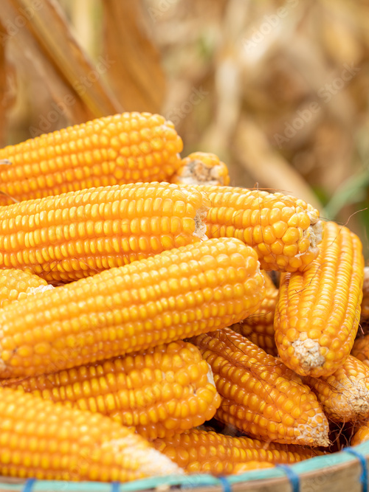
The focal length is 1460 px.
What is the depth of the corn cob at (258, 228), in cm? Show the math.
Endpoints: (206, 222), (317, 237)
Physical size ≈ 7.0 cm
Size in the image = √((317 - 206)² + (237 - 222)²) = 112 px
Depth = focal length × physical size / size in the image = 1460 × 7.0 / 112 = 91.2 cm
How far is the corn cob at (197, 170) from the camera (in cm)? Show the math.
Endpoints: (171, 179), (229, 180)
Physical size ≈ 3.9 cm
Size in the image = √((229 - 171)² + (180 - 179)²) = 58 px
Depth = focal length × physical size / size in the image = 1460 × 3.9 / 58 = 98.2 cm
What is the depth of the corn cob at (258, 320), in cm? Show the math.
Endpoints: (265, 271), (265, 352)
Physical size ≈ 5.4 cm
Size in the image = 352 - 271 = 81 px
Depth = focal length × physical size / size in the image = 1460 × 5.4 / 81 = 97.3 cm
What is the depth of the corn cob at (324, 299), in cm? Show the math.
Endpoints: (333, 221), (304, 375)
Physical size ≈ 9.7 cm
Size in the image = √((333 - 304)² + (375 - 221)²) = 157 px
Depth = focal length × physical size / size in the image = 1460 × 9.7 / 157 = 90.2 cm
